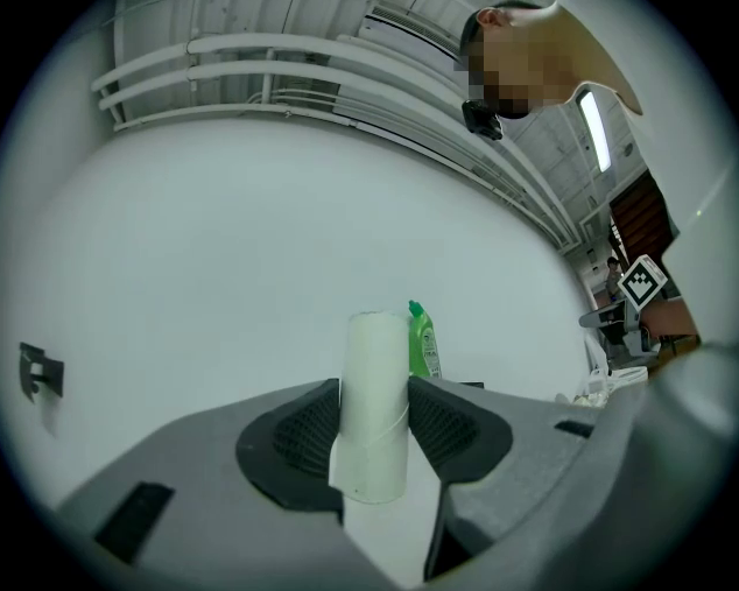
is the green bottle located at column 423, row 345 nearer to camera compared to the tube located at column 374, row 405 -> Nope
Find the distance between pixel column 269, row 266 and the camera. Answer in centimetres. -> 38.0 centimetres
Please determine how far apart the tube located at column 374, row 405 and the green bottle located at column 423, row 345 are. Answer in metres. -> 0.320 metres
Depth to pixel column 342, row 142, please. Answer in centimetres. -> 78.7 centimetres
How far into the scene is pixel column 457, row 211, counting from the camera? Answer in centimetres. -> 88.1 centimetres
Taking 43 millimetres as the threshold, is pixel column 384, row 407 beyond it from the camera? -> Yep
